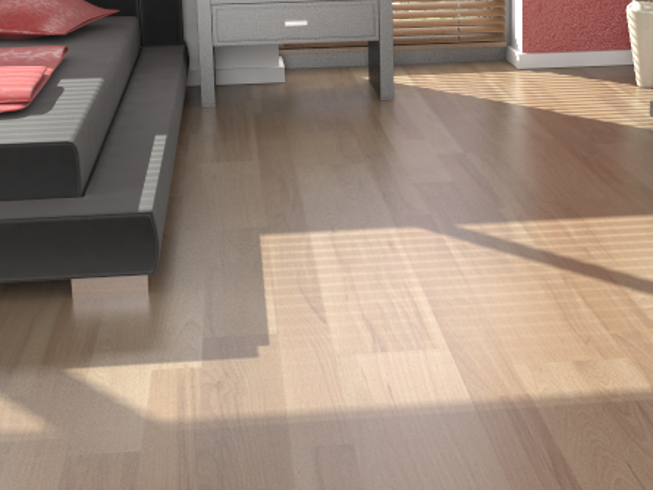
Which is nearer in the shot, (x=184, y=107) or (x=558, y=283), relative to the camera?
(x=558, y=283)

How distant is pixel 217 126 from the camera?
14.3 ft

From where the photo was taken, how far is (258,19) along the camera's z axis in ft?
15.1

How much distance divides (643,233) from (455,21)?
2479 mm

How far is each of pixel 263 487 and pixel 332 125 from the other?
8.16 feet

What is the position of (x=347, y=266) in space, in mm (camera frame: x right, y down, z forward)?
(47, 46, 2937)

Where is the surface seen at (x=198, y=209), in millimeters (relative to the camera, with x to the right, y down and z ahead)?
(-333, -95, 3417)

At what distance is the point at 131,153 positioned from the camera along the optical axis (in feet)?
10.6

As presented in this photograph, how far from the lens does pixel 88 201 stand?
2810 millimetres

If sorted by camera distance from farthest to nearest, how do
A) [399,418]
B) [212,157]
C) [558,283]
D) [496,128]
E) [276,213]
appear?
[496,128]
[212,157]
[276,213]
[558,283]
[399,418]

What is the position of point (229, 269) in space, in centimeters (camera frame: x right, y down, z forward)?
(-22, 5, 294)

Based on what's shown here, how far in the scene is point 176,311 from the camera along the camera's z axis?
2.69m

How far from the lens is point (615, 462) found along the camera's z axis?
6.59ft

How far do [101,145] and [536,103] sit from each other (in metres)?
1.80

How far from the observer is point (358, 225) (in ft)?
10.6

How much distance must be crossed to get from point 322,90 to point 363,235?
1880mm

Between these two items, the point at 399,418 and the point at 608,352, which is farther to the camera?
the point at 608,352

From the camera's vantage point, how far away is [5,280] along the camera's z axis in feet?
9.01

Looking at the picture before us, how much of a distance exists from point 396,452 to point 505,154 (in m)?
1.96

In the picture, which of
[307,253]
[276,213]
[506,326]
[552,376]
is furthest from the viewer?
[276,213]

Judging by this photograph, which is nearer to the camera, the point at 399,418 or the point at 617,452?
the point at 617,452

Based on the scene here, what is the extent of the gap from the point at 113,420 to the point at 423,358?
576 mm

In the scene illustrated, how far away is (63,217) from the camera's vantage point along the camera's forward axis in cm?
271
